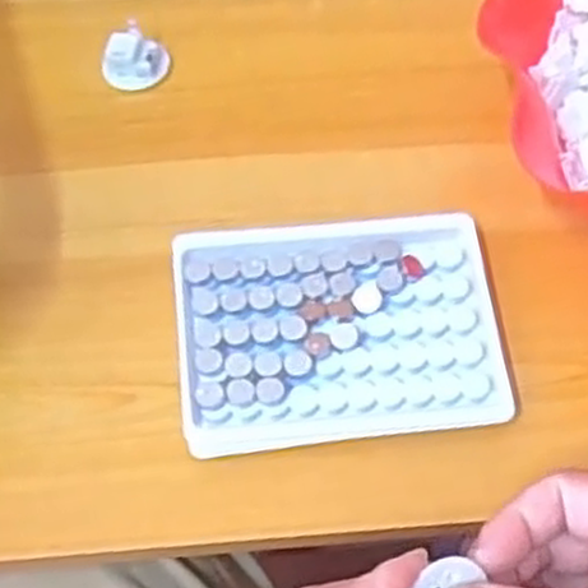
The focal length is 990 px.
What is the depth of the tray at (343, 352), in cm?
41.2
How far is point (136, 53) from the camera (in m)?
0.47
